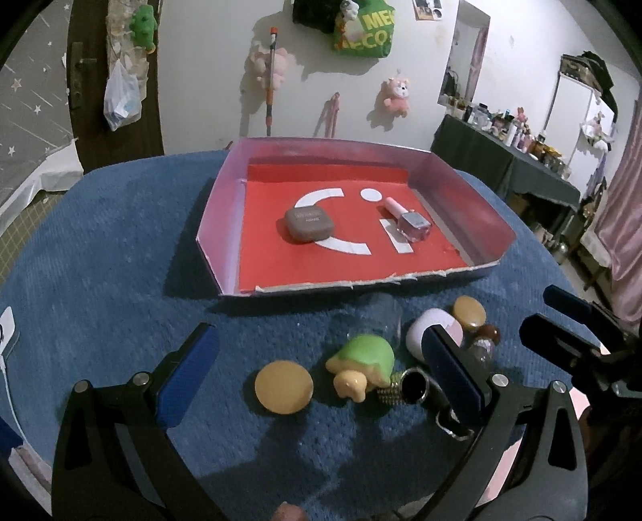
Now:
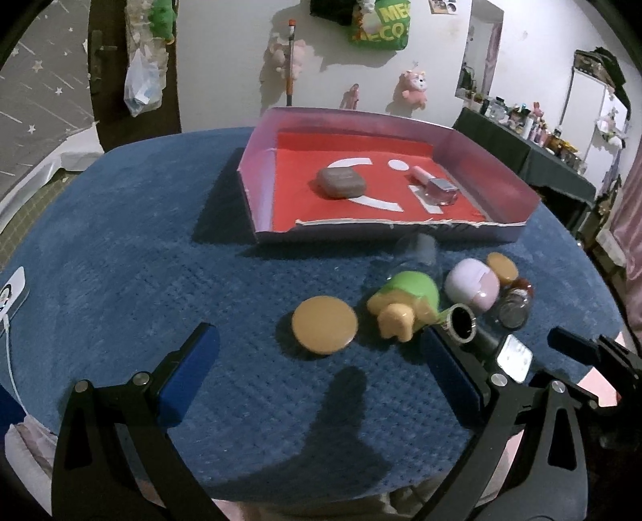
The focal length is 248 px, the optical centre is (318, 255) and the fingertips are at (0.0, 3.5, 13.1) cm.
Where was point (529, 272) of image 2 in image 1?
[500, 309]
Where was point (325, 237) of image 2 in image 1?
[287, 295]
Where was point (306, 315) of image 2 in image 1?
[267, 379]
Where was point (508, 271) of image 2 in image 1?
[475, 316]
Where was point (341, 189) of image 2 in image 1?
[308, 233]
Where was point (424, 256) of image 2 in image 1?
[381, 320]
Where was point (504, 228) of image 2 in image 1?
[475, 270]
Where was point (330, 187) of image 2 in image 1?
[297, 232]
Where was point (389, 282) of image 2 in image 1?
[347, 344]
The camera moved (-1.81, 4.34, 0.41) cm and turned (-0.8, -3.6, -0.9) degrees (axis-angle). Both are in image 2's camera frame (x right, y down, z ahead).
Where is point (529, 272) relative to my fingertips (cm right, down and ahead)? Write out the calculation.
In image 1: (500, 309)
Lens distortion: too large to triangulate
Estimated depth ≈ 20.6 cm
Right of the camera ≈ 24.1 cm
Down from the camera ≈ 1.9 cm
Offset = (right, down, depth) − fingertips = (24.1, 1.9, 20.6) − (0.0, 3.5, 13.1) = (24.1, -1.6, 7.5) cm
Is that point where the fingertips would close? no
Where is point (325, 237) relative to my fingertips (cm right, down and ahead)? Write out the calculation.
In image 1: (287, 295)
Lens distortion: small
Without the rotation = (287, 295) rotated by (0.8, 3.6, 0.9) degrees = (302, 291)
Disparity in y = 291 − 237 = 54 px
Pixels from centre = 291 − 255 = 36 px
Depth = (focal length × move down − pixels from centre × move ahead) ÷ disparity = (248 × 4.34 − 36 × 0.41) ÷ 54 = (1076.32 − 14.76) ÷ 54 = 1061.56 ÷ 54 = 19.7 cm
Right of the camera = (x − centre x) × depth ÷ focal length = (325 − 318) × 19.7 ÷ 248 = 0.6 cm
Down from the camera = (y − centre y) × depth ÷ focal length = (237 − 255) × 19.7 ÷ 248 = -1.4 cm
Offset = (right, down, depth) − fingertips = (0.6, -1.4, 19.7) − (0.0, 3.5, 13.1) = (0.6, -4.9, 6.6) cm
Is that point where the fingertips would close? no
